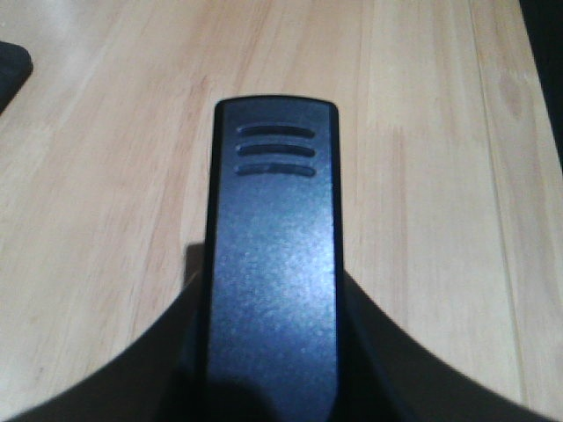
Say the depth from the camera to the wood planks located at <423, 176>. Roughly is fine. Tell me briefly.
9 in or so.

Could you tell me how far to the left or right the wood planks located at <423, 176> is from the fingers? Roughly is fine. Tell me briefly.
Roughly 3 in to the right.

